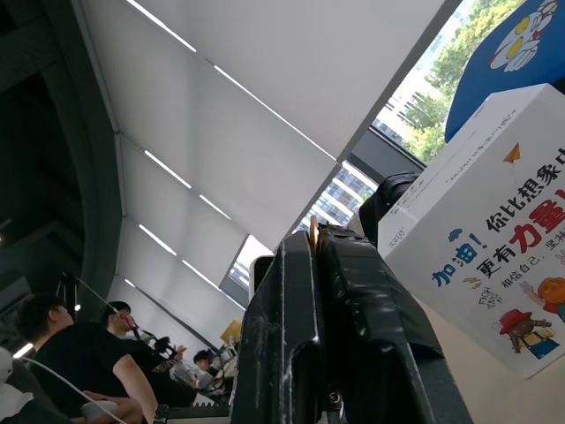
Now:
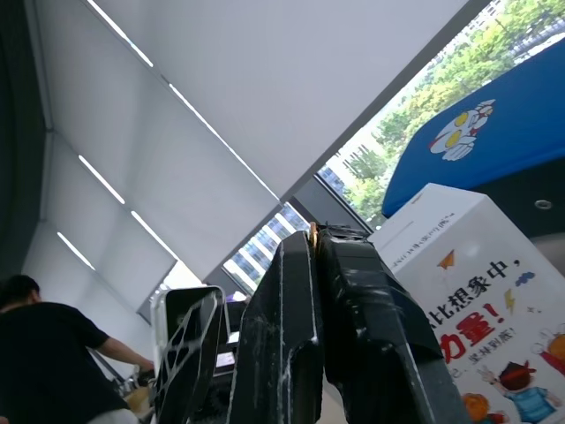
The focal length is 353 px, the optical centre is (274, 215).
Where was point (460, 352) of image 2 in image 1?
[535, 240]
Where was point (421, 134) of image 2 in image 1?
[479, 53]
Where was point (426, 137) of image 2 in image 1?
[485, 54]
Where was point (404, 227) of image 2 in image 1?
[467, 139]
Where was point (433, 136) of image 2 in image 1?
[492, 51]
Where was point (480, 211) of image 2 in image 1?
[543, 100]
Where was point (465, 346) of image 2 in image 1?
[541, 234]
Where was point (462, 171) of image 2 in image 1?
[526, 76]
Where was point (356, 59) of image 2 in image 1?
out of view
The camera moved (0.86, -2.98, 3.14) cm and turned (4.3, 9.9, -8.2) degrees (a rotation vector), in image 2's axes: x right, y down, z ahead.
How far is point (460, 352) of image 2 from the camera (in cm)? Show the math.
Match in image 1: (535, 240)
Lens distortion: too large to triangulate
Depth: about 22.0 cm
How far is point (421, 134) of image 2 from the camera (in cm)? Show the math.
Match in image 1: (479, 53)
Lens distortion: small
With the camera's turn undone = (479, 53) rotated by (-4.3, -9.9, 8.2) degrees = (417, 119)
Disparity in y = 119 - 134 = -15 px
Pixels from centre = 119 - 215 = -96 px
Depth = (focal length * move down - pixels from centre * move ahead) / disparity = (353 * (-2.98) - (-96) * 3.14) / (-15) = (-1051.94 - (-301.44)) / (-15) = -750.5 / (-15) = 50.0 cm
